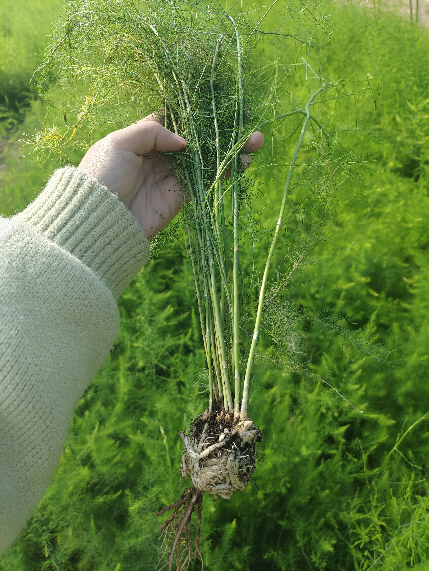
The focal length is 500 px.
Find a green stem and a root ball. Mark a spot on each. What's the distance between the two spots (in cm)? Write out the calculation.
Green stem: pixel (235, 233), depth ≈ 37.1 cm
Root ball: pixel (220, 453), depth ≈ 34.5 cm
Offset in the image plane ≈ 15.4 cm
Depth offset = 37.1 - 34.5 = 2.6 cm
Straight-line distance = √(offset in the image plane² + depth offset²) = √(15.4² + 2.6²) = 15.6 cm
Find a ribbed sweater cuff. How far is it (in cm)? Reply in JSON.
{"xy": [90, 226], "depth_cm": 36.8}
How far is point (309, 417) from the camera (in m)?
0.467
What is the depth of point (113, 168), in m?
0.397
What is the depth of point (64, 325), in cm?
33.0
